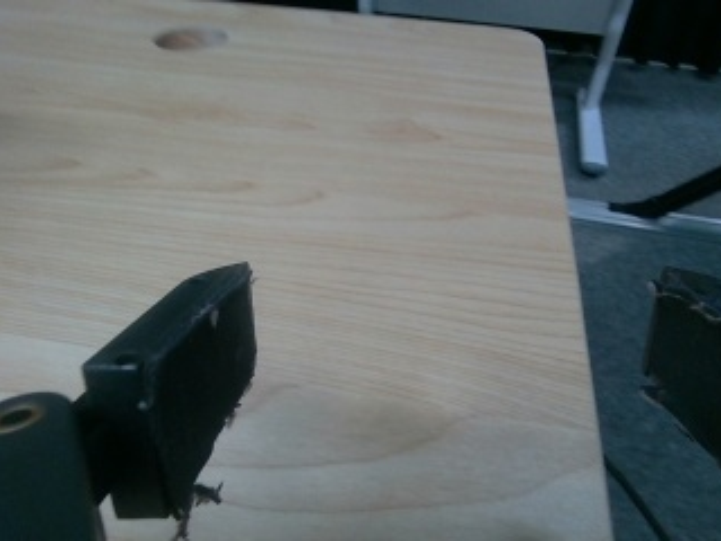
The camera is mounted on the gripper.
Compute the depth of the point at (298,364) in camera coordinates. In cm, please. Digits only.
15.6
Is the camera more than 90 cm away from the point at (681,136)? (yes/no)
yes
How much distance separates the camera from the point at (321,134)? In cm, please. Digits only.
26.0
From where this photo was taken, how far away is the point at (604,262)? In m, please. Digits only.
0.969
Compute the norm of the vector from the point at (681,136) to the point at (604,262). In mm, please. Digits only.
548
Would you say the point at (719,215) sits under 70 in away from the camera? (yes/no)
yes
